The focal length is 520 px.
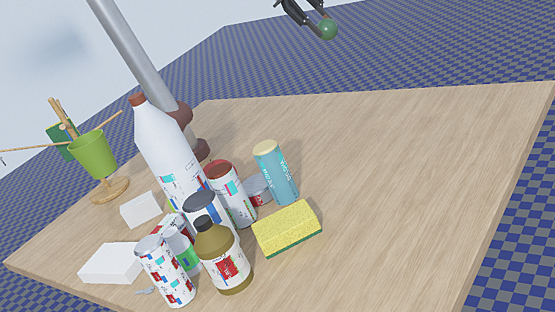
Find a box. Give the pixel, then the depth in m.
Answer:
(140,209), 1.212 m

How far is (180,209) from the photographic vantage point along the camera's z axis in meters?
1.063

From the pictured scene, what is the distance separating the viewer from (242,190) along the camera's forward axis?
40.17 inches

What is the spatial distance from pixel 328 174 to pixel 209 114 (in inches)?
26.86

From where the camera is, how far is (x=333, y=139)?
1224 mm

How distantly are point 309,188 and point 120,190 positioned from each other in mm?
578

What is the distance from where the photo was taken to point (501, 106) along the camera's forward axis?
107.2 centimetres

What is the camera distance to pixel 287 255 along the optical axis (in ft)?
3.032

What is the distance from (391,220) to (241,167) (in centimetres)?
48.4

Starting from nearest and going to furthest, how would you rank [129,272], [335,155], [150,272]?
[150,272]
[129,272]
[335,155]

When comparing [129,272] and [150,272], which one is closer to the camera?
[150,272]

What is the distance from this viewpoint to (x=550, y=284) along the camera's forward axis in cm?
178.7

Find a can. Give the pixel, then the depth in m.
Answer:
[232,195], 1.006 m

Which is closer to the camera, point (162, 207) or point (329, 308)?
point (329, 308)

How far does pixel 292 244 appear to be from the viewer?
0.937m

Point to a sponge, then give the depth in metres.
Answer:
[286, 228], 0.928 metres

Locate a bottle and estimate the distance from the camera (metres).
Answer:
(167, 154), 0.999 metres

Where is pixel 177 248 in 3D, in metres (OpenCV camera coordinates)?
(-0.180, 0.167, 0.950)

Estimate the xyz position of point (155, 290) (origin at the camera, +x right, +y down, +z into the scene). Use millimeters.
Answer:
(-228, 251, 987)

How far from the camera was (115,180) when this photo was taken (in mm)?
1464

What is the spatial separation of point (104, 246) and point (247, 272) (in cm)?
40.2
